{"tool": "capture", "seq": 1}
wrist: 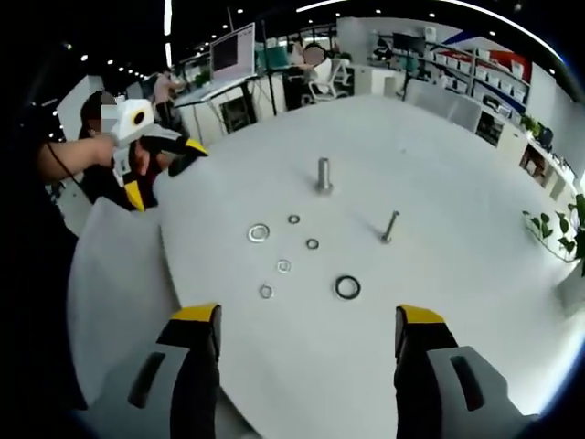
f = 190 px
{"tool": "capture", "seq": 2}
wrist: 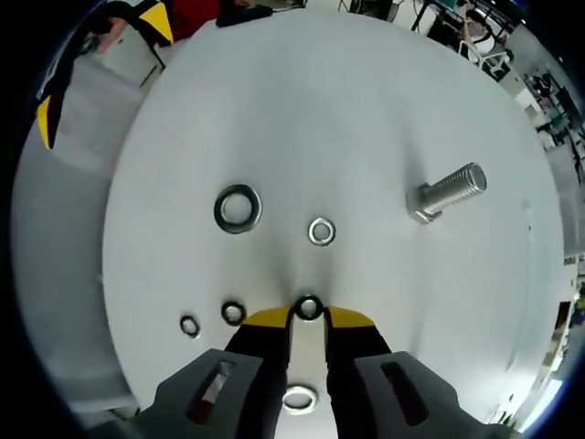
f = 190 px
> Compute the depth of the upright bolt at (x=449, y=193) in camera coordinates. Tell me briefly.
I'd estimate 94 millimetres.
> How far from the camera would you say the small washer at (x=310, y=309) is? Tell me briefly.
I'd estimate 121 millimetres.
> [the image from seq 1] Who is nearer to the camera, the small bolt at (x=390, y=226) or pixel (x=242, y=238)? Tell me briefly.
the small bolt at (x=390, y=226)
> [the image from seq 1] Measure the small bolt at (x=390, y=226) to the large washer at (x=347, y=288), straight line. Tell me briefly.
~100 millimetres
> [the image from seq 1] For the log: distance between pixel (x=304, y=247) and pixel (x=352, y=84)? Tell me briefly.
3774 millimetres
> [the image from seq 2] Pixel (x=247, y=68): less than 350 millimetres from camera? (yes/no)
yes
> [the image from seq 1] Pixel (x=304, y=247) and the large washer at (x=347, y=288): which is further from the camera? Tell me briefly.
My answer is pixel (x=304, y=247).
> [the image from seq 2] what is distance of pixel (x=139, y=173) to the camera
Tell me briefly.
About 138 millimetres.
